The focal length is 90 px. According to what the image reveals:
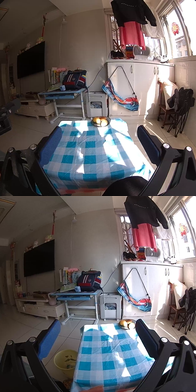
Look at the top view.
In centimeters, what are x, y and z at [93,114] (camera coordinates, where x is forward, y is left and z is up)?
(156.4, 8.1, -28.6)

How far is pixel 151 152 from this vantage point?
7.1 centimetres

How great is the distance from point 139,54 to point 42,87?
2.136 m

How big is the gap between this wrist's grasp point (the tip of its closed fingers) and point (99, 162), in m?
0.306

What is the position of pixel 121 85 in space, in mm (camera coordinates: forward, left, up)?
(1361, -359, 182)

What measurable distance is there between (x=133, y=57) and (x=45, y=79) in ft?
6.151

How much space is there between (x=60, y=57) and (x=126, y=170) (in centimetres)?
194.4

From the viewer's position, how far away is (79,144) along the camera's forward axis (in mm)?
453

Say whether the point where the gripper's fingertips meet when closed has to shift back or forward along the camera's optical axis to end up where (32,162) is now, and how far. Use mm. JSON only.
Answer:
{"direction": "back", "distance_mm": 80}

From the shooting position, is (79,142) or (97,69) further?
(97,69)

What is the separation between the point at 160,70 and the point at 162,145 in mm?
1549

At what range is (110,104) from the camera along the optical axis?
1.472m

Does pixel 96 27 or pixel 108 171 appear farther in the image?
pixel 96 27

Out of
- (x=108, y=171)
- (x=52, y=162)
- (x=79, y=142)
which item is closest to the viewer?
(x=108, y=171)

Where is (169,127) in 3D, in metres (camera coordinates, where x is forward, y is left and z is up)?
(0.990, -1.033, -0.411)

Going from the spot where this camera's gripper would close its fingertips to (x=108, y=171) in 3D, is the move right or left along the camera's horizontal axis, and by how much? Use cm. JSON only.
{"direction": "right", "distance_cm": 3.5}

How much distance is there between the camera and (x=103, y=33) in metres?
1.404

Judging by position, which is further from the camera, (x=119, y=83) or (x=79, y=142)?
(x=119, y=83)

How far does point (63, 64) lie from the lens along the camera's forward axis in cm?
165.0

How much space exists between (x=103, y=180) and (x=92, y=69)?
159.3cm

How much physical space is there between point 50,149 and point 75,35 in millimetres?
1908

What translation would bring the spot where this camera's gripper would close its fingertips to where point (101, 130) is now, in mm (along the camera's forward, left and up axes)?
(441, -20, -170)

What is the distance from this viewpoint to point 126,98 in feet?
4.573

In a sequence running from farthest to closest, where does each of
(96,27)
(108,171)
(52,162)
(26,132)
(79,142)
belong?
(96,27) > (26,132) > (79,142) > (52,162) > (108,171)

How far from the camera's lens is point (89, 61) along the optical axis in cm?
157.8

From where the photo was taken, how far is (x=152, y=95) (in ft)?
4.362

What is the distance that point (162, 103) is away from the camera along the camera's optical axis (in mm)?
1267
